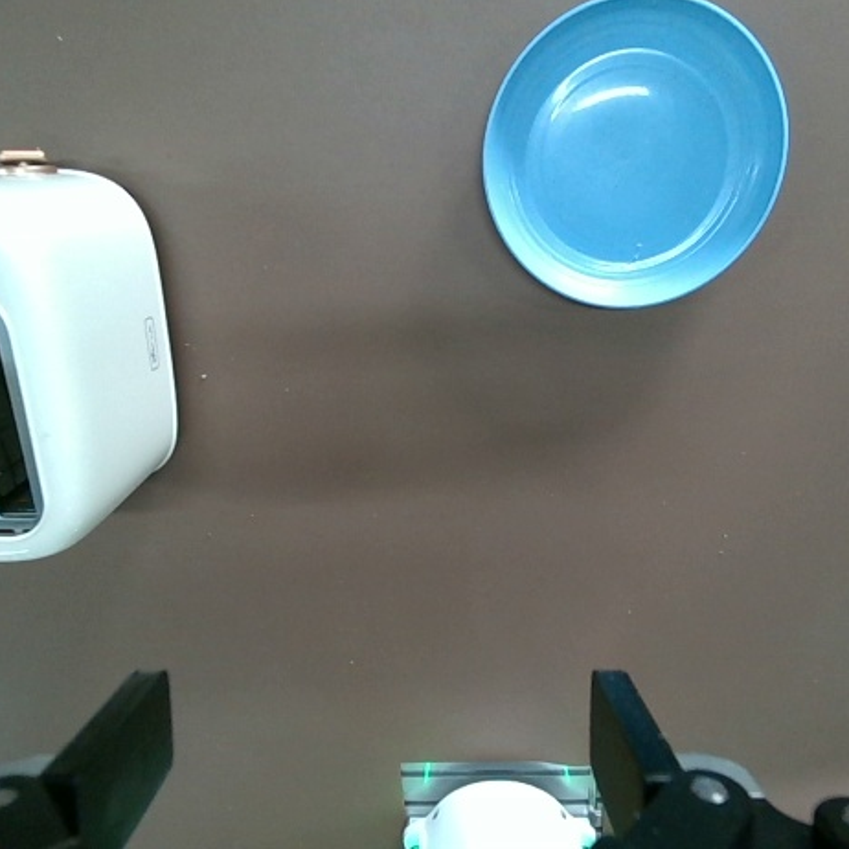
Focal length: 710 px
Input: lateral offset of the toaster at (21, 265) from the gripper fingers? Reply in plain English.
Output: For the fingers to line up with the toaster, the hand should shift 20.4 cm left.
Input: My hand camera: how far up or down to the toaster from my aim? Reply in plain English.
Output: The up/down offset of the toaster from the tool axis, in the end effector's frame, is 12.3 cm up.
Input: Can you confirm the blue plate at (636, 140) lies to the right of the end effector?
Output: yes
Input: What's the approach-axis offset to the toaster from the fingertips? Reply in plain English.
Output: Measured along the approach axis, the fingertips are short of the toaster by 21.8 cm.
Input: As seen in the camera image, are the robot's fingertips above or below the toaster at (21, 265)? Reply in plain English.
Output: The robot's fingertips appear below the toaster at (21, 265) in the camera image.
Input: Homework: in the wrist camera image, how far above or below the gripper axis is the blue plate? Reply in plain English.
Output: In the end effector frame, the vertical misalignment between the approach axis and the blue plate is 22.0 cm up.
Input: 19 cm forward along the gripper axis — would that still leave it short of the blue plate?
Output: yes
